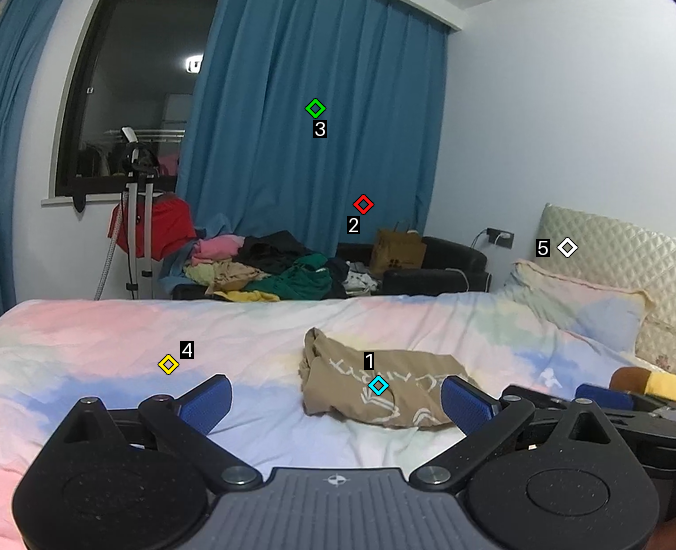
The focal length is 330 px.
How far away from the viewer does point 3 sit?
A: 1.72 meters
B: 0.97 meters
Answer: A
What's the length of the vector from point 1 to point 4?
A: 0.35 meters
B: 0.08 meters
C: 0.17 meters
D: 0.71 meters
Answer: A
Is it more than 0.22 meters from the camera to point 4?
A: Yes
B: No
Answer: A
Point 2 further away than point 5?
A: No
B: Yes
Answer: B
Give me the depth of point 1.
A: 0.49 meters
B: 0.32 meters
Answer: A
